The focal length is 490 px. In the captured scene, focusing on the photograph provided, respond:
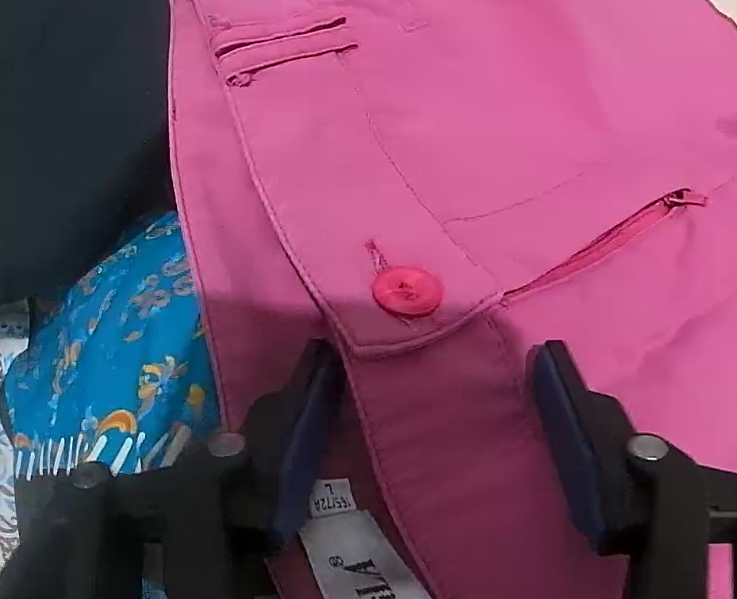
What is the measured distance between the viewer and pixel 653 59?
18.3 cm

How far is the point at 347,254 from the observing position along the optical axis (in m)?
0.120

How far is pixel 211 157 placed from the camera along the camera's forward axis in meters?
0.128

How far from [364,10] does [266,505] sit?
0.160 meters

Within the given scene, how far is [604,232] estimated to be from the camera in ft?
0.439

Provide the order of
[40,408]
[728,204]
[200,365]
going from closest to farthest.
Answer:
[200,365]
[728,204]
[40,408]

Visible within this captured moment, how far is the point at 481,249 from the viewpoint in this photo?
0.130m

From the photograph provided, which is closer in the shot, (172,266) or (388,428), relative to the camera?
(388,428)

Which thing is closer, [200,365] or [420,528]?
[420,528]

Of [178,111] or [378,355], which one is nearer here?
[378,355]

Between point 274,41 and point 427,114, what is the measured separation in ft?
0.185

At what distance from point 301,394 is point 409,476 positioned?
3.0cm

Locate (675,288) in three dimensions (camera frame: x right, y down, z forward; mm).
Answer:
(96, -1, 133)

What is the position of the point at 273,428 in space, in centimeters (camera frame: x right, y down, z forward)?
(-1.8, 2.4, 8.8)

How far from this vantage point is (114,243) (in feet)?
0.574

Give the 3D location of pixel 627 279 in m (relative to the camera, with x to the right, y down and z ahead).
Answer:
(0.077, -0.004, 0.132)

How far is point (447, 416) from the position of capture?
0.108 metres

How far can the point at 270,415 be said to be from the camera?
9.2cm

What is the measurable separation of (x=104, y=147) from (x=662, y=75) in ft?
0.795

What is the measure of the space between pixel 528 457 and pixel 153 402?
0.097m

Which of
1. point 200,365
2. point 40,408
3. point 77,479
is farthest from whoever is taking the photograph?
point 40,408

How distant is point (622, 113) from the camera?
165 mm

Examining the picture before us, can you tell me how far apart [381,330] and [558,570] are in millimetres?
70
